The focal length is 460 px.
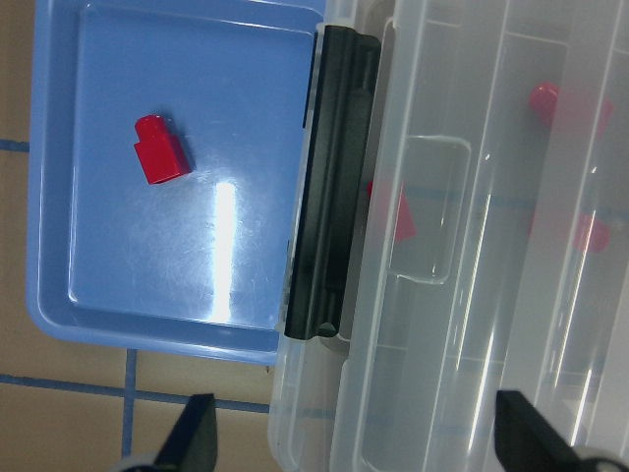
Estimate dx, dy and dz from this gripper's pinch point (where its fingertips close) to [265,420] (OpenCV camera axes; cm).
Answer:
(-6.4, 12.7, 30.1)

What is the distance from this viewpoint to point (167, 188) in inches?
16.90

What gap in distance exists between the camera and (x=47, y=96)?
39.4 centimetres

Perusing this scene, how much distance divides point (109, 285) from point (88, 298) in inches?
0.97

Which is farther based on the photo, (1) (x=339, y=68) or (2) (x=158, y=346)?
(2) (x=158, y=346)

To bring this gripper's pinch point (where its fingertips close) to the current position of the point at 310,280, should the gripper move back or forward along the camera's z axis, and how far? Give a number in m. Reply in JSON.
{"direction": "forward", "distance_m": 0.100}

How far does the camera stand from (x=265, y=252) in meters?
0.44

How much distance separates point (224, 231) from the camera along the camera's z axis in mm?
435

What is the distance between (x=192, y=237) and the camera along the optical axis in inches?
17.15

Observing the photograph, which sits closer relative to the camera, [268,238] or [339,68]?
[339,68]

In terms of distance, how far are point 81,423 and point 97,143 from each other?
28.4 cm

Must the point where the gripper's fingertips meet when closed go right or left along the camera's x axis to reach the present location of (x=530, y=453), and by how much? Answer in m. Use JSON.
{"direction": "right", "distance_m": 0.044}

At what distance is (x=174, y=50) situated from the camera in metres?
0.41

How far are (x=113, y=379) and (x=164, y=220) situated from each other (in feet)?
0.56

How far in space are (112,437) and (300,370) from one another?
30.7cm

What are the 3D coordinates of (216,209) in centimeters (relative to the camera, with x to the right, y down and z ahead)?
(-9.5, -2.7, 43.2)

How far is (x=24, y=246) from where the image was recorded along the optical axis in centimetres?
43.8

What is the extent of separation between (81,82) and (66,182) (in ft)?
0.30

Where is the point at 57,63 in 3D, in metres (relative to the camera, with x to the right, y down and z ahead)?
(-0.226, -0.152, 0.396)

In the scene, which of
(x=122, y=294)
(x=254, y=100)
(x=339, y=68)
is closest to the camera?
(x=339, y=68)

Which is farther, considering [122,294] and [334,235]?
[122,294]

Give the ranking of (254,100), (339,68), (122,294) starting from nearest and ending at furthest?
1. (339,68)
2. (254,100)
3. (122,294)

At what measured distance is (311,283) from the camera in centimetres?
26.1

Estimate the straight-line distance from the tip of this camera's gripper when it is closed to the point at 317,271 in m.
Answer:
0.11

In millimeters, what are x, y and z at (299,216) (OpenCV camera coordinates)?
(-10, -12, 259)

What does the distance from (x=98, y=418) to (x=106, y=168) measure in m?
0.25

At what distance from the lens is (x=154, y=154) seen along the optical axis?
40.1cm
